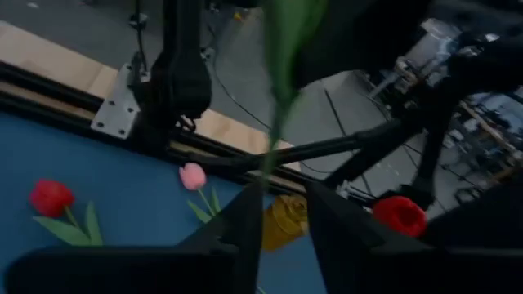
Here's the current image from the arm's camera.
Query: Which direction word would guide someone correctly about where the red tulip at (51, 197) is relative to the yellow vase at (286, 225), left or right?
Result: Left
Query: In pixel coordinates, is x of the red tulip at (51, 197) minus x of the pink tulip at (191, 171) positive or negative?
Result: Negative
Query: Which direction, left or right from the camera's perspective, does the yellow vase at (286, 225) travel if someone pushes it directly away from the stem at (202, 195)?
Result: Right
Query: Treating the image as a 2D array with row 0 at the bottom, is the yellow vase at (286, 225) in a lower-numbered row than the pink tulip at (191, 171)?
Result: Yes
Query: In 'the stem at (202, 195) is ___ the camera than the red tulip at (51, 197)', which phrase, farther from or closer to, would make the sentence right?
Result: Farther from
Query: Suppose the gripper picks items starting from the bottom of the frame and working up. Which of the yellow vase at (286, 225) or the pink tulip at (191, 171) does it pick first?
Result: The yellow vase
